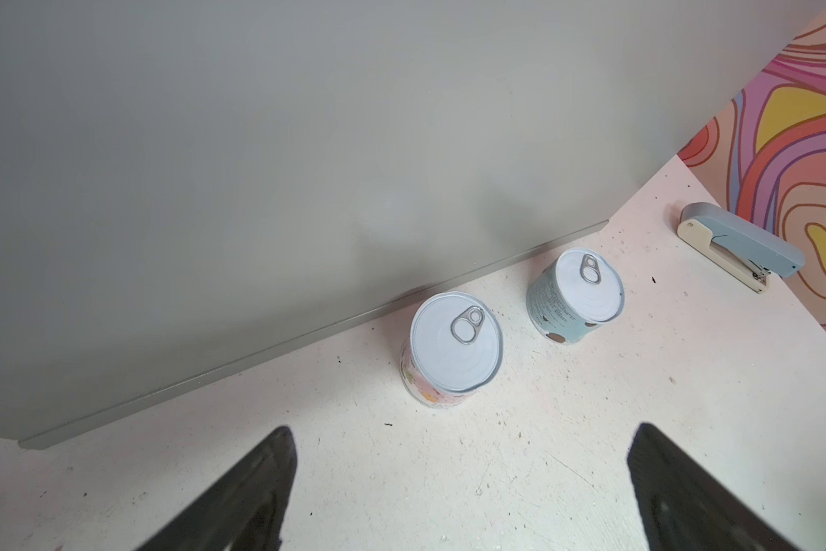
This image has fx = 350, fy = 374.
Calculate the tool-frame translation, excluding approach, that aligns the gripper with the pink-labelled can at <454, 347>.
left by 0.4 centimetres, down by 9.3 centimetres
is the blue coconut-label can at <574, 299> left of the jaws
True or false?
false
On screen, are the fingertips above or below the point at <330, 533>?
above
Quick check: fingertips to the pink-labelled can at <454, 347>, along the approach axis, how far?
14.4 centimetres
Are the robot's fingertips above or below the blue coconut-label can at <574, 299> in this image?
below
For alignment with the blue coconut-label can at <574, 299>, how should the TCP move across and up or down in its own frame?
right by 10.7 centimetres, down by 9.4 centimetres
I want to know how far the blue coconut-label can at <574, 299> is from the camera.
31.9 centimetres
